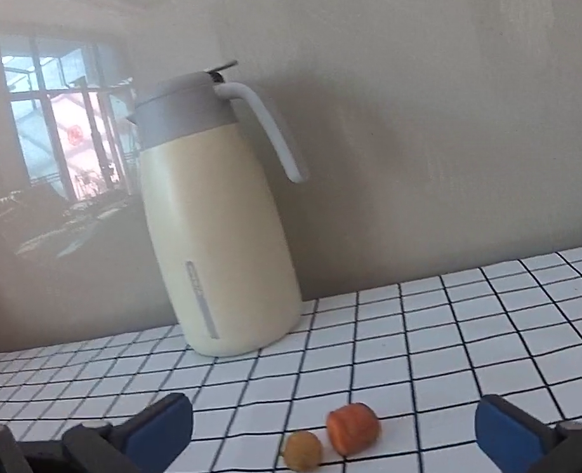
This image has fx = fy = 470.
[request] Depth estimate for the small yellow-brown fruit located at <302, 449>, please. (Unit: cm) Round it. Just the number.
[reply] 26
[request] Tell which is farther away: pixel <230, 383> or pixel <438, 155>.
[reply] pixel <438, 155>
[request] From the camera, how far is pixel <173, 407>? (Unit: cm) Round it. Just the number.
[reply] 12
[request] How far back from the lens is pixel <377, 3>? (Unit: cm) Round it. Just the number.
[reply] 47
[request] Find the depth of pixel <221, 362>. (Unit: cm) Round it. Just the number.
[reply] 44
[request] i need the depth for pixel <515, 123>
(Unit: cm) Round it. Just the number.
[reply] 48
[request] distance from camera to pixel <226, 375>? (Unit: cm) Round it. Just the number.
[reply] 42
[request] If you measured straight from the small yellow-brown fruit located at <302, 449> to pixel <438, 155> with a ruler, what would you get? (Unit: cm) Round it. Just the number.
[reply] 36
